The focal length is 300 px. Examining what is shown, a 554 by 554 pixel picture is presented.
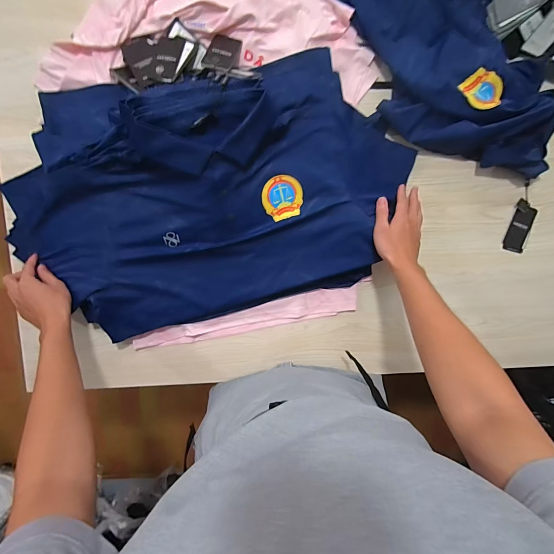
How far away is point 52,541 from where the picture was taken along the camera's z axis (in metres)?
0.25

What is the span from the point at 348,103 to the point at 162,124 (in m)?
0.37

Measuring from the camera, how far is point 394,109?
57.7 cm

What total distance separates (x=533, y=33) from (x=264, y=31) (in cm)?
50.3

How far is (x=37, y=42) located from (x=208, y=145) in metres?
0.39

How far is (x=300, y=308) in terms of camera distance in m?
0.63

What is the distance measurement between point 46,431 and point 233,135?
478 mm

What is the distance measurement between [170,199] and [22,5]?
42.0 centimetres

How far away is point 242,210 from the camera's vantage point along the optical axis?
52.8 centimetres

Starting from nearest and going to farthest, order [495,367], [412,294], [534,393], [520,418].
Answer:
[520,418], [495,367], [412,294], [534,393]

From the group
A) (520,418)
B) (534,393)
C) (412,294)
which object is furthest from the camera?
(534,393)

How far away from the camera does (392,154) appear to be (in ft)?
1.97

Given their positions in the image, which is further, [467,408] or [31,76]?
[31,76]

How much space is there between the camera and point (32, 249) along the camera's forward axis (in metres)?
0.54

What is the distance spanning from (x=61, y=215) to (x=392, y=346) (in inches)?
27.27

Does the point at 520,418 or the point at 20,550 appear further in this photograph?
the point at 520,418

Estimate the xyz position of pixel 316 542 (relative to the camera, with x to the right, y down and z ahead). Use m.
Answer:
(0.028, 0.193, 0.222)

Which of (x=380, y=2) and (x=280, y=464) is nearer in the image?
(x=280, y=464)

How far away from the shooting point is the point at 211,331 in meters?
0.62

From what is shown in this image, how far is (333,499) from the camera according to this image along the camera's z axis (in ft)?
0.82

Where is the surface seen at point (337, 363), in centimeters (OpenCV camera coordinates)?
(13.1, 19.0, 67.4)

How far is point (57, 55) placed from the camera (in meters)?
0.51

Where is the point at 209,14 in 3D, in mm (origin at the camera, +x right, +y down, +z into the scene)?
(-117, -447, 515)
